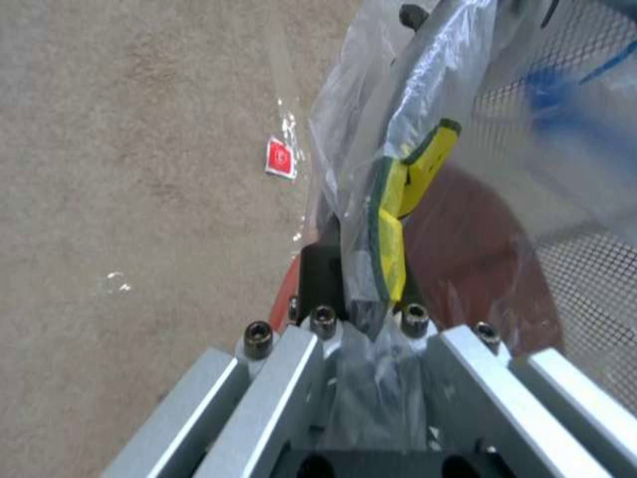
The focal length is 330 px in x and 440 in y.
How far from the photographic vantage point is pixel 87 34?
51.7cm

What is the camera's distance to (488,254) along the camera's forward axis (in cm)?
21.4

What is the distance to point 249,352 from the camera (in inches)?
3.57

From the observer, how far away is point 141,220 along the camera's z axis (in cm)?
44.6

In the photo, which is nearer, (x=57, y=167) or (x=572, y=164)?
(x=572, y=164)

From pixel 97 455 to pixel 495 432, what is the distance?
1.382ft

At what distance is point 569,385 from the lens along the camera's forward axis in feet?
0.232

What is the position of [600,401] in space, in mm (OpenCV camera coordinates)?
(58, 25, 67)

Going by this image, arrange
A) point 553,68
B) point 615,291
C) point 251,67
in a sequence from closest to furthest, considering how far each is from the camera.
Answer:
point 553,68, point 615,291, point 251,67

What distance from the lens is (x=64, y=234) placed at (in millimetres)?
412

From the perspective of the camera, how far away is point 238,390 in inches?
3.27

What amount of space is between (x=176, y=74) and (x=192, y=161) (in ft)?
0.439

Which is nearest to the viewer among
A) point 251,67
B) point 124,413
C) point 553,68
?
point 553,68

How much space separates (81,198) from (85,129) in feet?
0.281

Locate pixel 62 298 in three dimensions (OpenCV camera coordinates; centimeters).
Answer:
(-30.9, 5.4, 38.7)

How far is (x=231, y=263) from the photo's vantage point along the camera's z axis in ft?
1.527

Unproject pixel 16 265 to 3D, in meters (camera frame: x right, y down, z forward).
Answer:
(-0.361, 0.024, 0.385)

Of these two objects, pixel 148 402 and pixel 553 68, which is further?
pixel 148 402

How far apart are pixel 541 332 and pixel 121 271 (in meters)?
0.449

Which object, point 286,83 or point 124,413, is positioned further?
point 286,83

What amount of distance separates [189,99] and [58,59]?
189 millimetres

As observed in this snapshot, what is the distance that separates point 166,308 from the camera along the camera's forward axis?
1.376 feet

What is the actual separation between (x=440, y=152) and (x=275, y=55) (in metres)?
0.592
